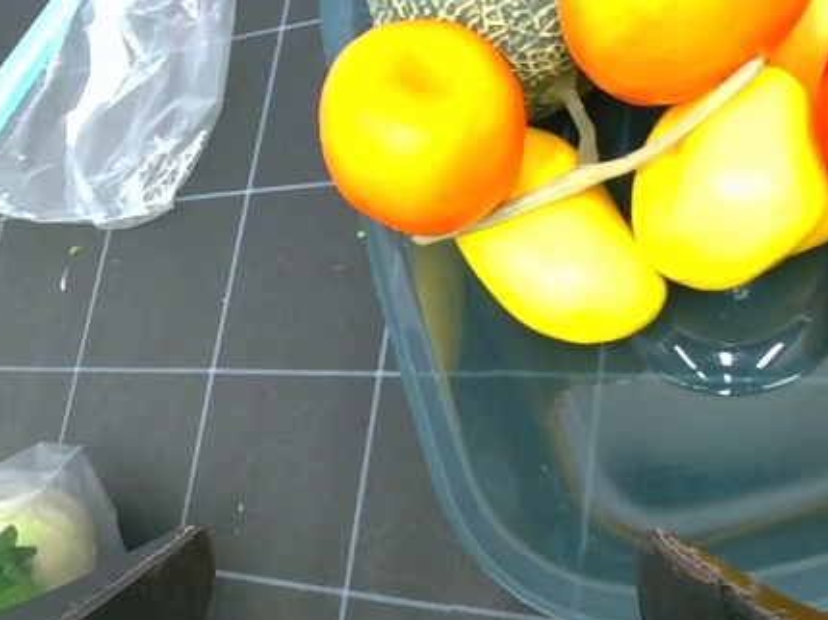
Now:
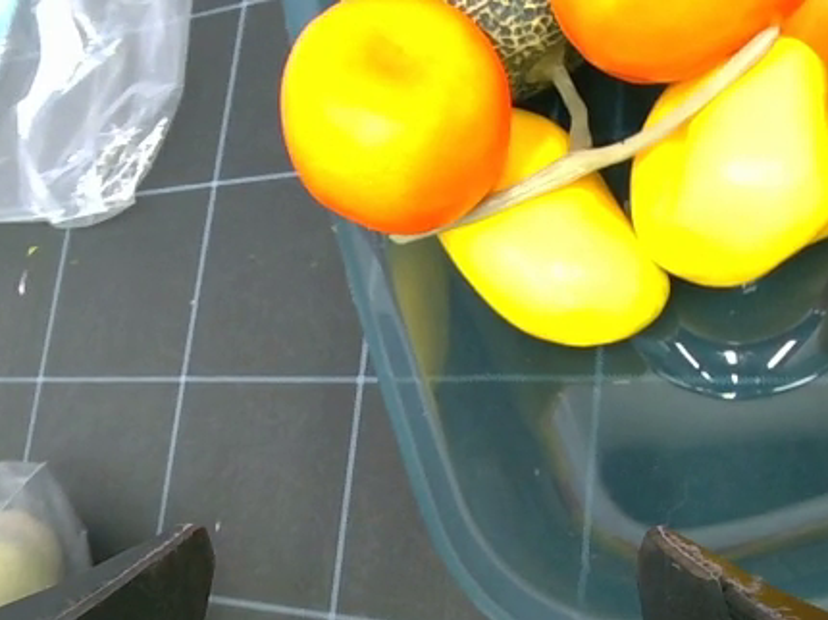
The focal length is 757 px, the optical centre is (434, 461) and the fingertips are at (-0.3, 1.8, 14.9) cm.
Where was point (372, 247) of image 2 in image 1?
[396, 247]
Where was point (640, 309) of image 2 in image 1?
[639, 310]
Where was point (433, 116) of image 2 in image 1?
[456, 129]
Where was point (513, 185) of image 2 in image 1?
[525, 194]
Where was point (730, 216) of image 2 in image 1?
[720, 225]
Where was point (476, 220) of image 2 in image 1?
[491, 225]
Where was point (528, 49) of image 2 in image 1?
[542, 73]
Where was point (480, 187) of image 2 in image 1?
[496, 195]
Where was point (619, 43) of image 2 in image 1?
[623, 68]
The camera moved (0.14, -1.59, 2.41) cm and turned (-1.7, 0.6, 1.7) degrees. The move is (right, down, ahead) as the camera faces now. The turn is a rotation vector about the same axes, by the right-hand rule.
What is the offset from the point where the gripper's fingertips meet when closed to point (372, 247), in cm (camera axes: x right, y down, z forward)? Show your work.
Same point in image 1: (396, 247)
Lens distortion: small
Without the rotation = (396, 247) rotated by (1.7, -0.6, -1.7) degrees = (381, 224)
Disparity in y = 224 - 247 = -23 px
Pixels from centre = 224 - 461 = -237 px
Depth = (focal length * move down - pixels from centre * move ahead) / disparity = (757 * (-1.59) - (-237) * 2.41) / (-23) = (-1203.63 - (-571.17)) / (-23) = -632.46 / (-23) = 27.5 cm
Right of the camera = (x - centre x) * depth / focal length = (372 - 434) * 27.5 / 757 = -2.3 cm
Down from the camera = (y - centre y) * depth / focal length = (247 - 461) * 27.5 / 757 = -7.8 cm
Offset = (right, down, depth) - fingertips = (-2.3, -7.8, 27.5) - (-0.3, 1.8, 14.9) = (-2.0, -9.6, 12.6) cm
Between the fingers? no
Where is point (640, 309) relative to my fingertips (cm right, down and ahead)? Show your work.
Same point in image 1: (639, 310)
Lens distortion: small
Without the rotation = (639, 310) rotated by (1.7, -0.6, -1.7) degrees = (627, 281)
Disparity in y = 281 - 309 = -28 px
Pixels from centre = 281 - 461 = -180 px
Depth = (focal length * move down - pixels from centre * move ahead) / disparity = (757 * (-1.59) - (-180) * 2.41) / (-28) = (-1203.63 - (-433.8)) / (-28) = -769.83 / (-28) = 27.5 cm
Right of the camera = (x - centre x) * depth / focal length = (640 - 434) * 27.5 / 757 = 7.5 cm
Down from the camera = (y - centre y) * depth / focal length = (309 - 461) * 27.5 / 757 = -5.5 cm
Offset = (right, down, depth) - fingertips = (7.5, -5.5, 27.5) - (-0.3, 1.8, 14.9) = (7.8, -7.3, 12.6) cm
Between the fingers? no
